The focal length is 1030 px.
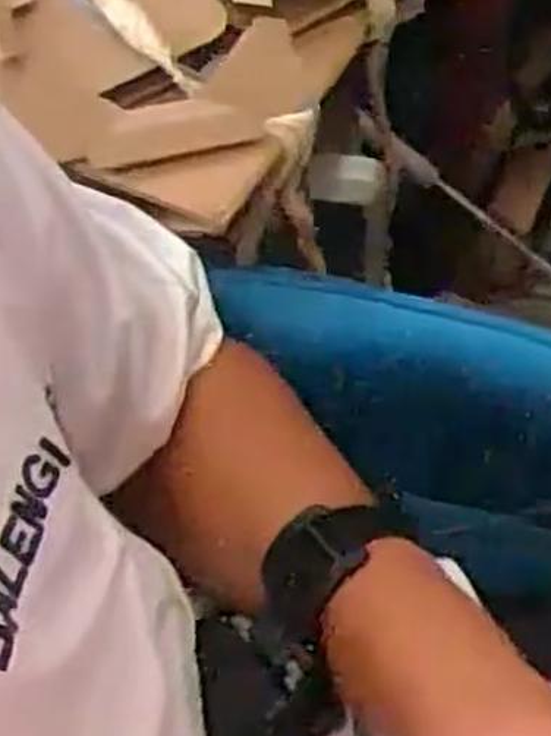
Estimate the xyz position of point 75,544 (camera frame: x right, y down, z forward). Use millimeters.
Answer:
(-56, 49, 319)

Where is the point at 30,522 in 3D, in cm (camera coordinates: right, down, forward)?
(-6.6, 4.1, 30.6)

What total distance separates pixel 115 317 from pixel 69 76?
187mm

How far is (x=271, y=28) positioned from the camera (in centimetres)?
53.1

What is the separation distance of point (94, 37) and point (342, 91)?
5.92 inches

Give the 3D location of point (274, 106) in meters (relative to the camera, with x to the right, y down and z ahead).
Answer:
(-0.001, -0.135, 0.522)

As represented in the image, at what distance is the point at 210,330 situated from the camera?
44.6 centimetres

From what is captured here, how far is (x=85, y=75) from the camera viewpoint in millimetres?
509

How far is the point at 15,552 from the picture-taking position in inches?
11.70

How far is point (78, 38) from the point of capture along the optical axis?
0.515 m

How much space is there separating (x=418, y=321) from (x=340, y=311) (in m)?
0.040

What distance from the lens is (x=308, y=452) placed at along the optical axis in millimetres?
429

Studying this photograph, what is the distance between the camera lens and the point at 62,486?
0.320 m

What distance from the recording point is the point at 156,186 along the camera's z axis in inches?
19.44

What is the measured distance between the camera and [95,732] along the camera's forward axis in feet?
0.976
